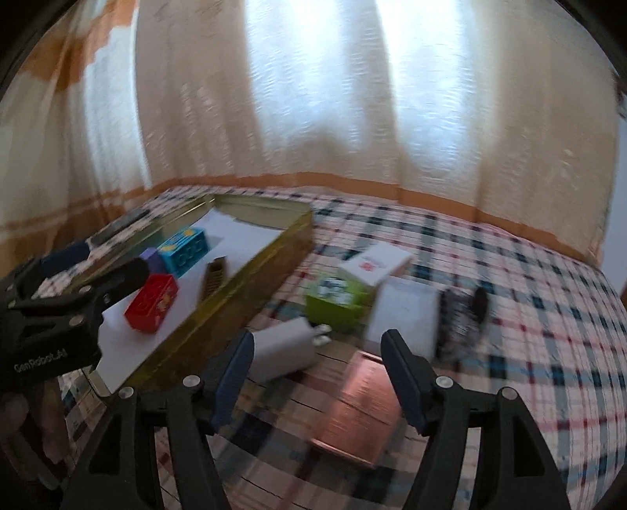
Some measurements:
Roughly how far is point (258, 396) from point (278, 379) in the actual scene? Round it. Around 0.02 m, point to point.
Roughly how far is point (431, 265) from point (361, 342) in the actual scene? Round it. Around 0.15 m, point to point.
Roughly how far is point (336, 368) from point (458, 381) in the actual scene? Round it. Around 0.10 m, point to point.
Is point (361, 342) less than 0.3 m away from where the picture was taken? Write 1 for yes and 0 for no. 1
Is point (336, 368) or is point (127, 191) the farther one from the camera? Point (127, 191) is more distant.
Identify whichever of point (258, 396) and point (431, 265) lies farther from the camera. That's point (431, 265).
